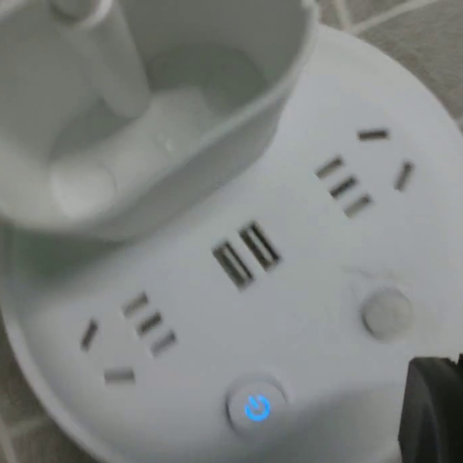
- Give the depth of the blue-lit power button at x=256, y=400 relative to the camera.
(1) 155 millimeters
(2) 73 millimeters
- 1
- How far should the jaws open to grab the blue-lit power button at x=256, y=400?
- 15 millimeters.
